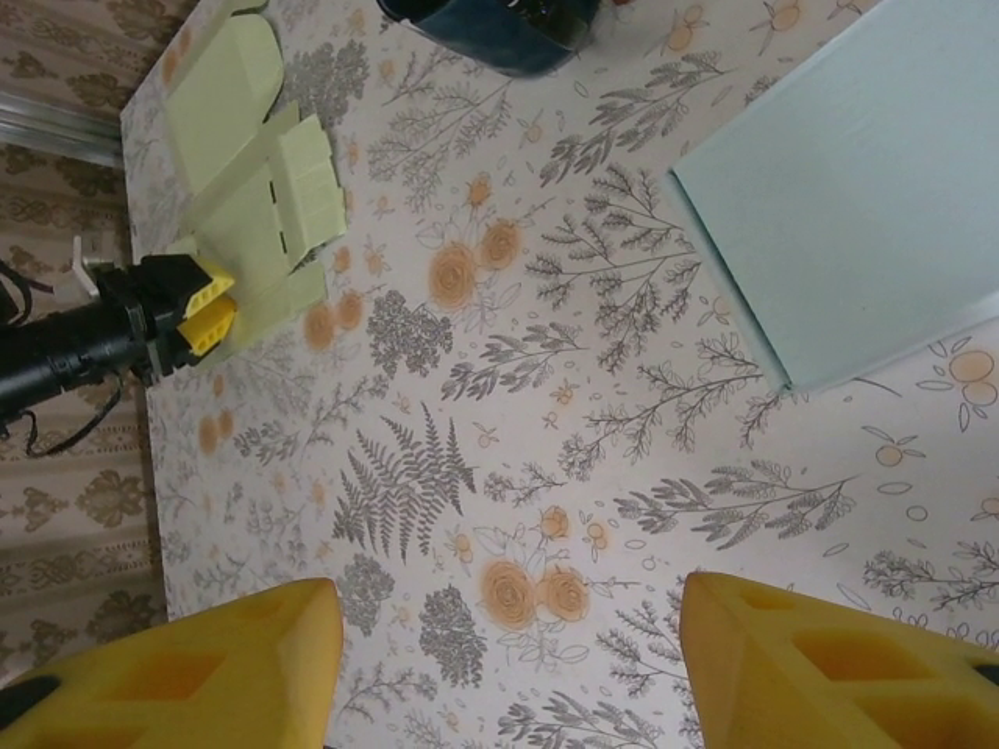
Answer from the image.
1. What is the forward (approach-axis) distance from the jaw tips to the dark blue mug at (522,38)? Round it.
Around 0.27 meters.
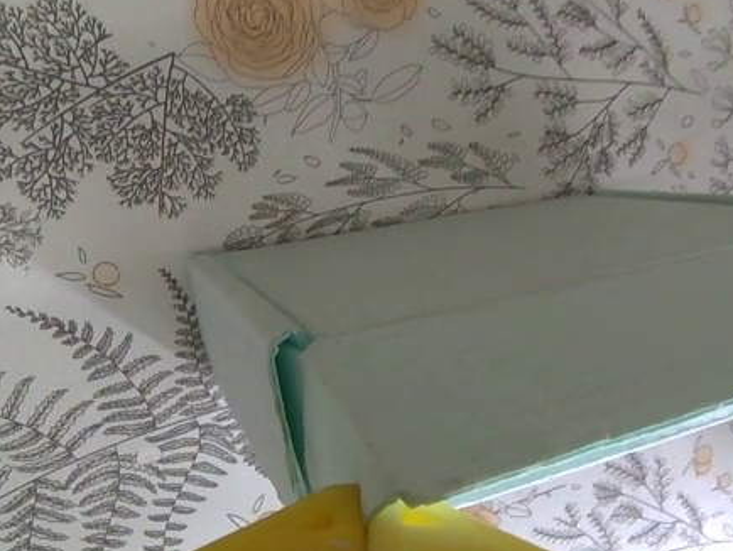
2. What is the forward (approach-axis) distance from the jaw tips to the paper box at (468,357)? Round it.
Around 0.03 meters.
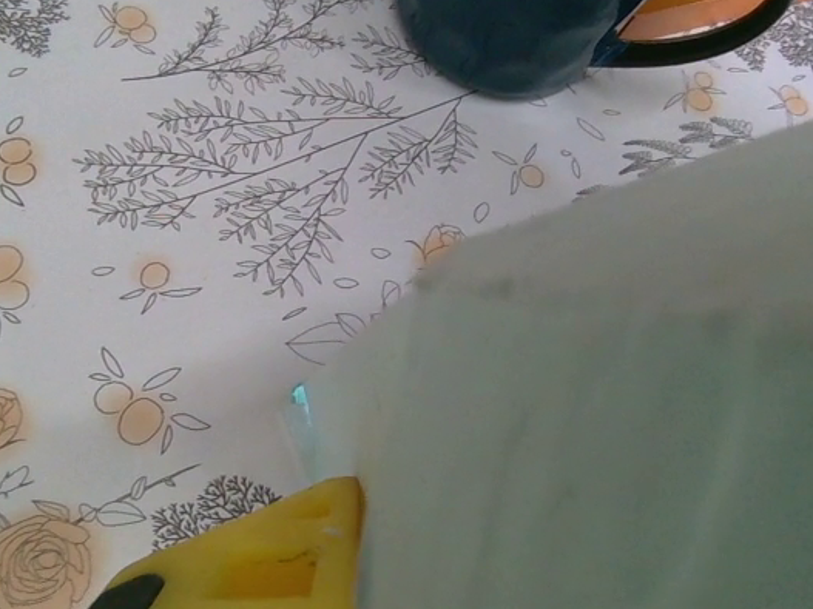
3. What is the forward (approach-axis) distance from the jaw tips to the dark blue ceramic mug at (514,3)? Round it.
Around 0.13 meters.
